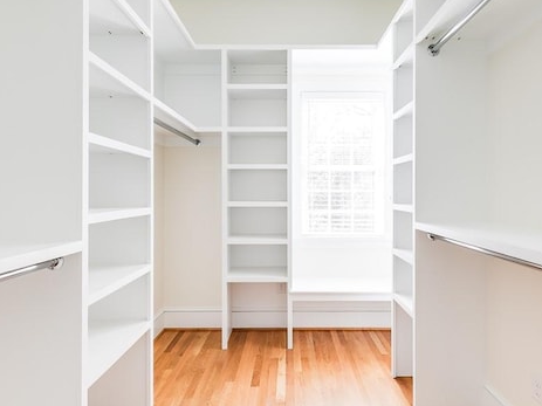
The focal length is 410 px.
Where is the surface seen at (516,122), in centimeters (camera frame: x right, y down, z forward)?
(112, -37, 181)

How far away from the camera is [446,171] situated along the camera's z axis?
2059 millimetres

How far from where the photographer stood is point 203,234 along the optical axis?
350 centimetres

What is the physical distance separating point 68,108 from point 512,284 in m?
1.94

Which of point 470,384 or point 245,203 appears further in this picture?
point 245,203

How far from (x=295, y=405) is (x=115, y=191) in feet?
4.79

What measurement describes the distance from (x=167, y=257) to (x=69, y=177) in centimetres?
230

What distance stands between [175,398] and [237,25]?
2807 millimetres

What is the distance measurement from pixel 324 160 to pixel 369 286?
1.20 meters

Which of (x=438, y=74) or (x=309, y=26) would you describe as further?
(x=309, y=26)

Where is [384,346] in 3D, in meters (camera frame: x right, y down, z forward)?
(0.85, 1.07, 3.07)

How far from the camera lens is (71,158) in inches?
51.8

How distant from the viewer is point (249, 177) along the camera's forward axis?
341 centimetres

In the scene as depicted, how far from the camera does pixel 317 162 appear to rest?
3.79m

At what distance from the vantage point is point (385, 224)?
12.3ft

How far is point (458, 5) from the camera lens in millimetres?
1589

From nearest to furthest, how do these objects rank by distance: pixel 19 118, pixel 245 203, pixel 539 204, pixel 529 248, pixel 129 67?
pixel 529 248 < pixel 19 118 < pixel 539 204 < pixel 129 67 < pixel 245 203

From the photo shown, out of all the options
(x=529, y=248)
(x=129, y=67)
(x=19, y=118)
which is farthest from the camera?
(x=129, y=67)

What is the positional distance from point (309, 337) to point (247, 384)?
0.93 m

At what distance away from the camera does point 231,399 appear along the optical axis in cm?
231

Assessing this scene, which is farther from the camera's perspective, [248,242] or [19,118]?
[248,242]

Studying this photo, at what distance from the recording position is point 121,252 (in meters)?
2.02

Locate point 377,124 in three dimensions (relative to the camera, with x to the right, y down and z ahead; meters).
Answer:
(0.98, -0.72, 3.71)
